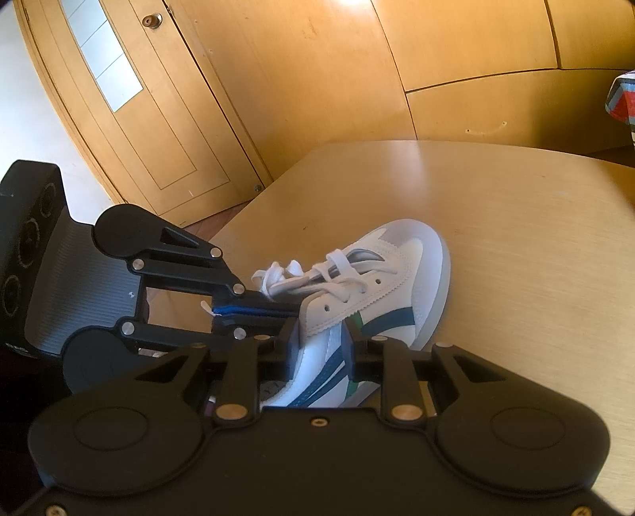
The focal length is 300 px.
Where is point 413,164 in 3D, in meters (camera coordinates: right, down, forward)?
(0.150, -0.180, 0.452)

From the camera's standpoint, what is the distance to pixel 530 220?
0.29 metres

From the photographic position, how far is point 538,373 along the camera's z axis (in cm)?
18.4

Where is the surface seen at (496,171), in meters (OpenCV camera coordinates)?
(0.258, -0.151, 0.368)

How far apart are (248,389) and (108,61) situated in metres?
1.59

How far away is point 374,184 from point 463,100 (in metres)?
0.30

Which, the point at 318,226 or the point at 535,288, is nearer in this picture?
the point at 535,288

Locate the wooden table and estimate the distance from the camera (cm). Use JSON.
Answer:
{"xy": [516, 222], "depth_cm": 29.4}

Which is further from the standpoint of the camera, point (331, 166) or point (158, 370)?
point (331, 166)

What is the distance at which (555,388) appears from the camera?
17.0 centimetres

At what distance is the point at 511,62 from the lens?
0.40m

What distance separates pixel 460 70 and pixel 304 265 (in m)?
0.49

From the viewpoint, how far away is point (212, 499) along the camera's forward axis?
0.121ft

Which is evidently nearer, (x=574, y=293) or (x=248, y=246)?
(x=574, y=293)

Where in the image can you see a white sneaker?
[381,286]

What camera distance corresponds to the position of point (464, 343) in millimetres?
232

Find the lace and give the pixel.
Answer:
(206,308)

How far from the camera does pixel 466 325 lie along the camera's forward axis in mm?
242

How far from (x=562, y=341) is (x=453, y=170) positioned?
1.001 feet

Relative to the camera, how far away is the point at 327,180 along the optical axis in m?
0.51
